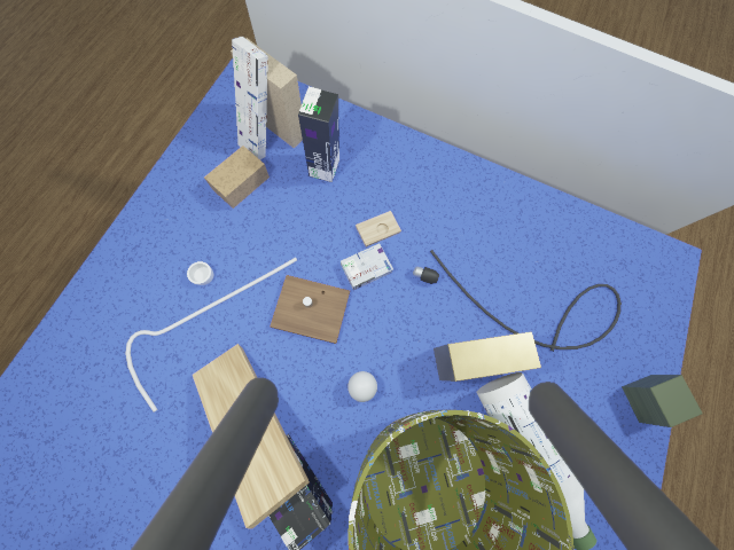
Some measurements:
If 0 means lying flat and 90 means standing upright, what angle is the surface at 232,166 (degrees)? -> 0°
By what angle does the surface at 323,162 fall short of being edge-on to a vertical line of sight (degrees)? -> 0°
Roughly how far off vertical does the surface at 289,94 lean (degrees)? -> 0°
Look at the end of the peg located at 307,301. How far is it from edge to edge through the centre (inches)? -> 0.5 inches
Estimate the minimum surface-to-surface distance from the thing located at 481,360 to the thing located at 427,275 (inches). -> 3.7 inches
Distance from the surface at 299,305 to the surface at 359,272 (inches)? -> 3.9 inches
